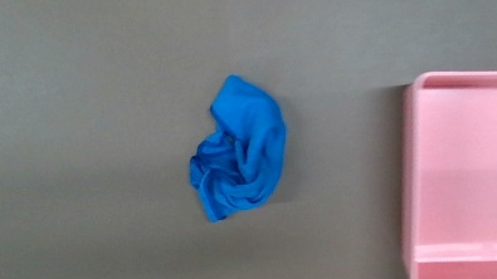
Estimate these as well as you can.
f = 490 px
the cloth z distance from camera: 56.7 centimeters
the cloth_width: 9.6 centimeters
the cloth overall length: 16.5 centimeters
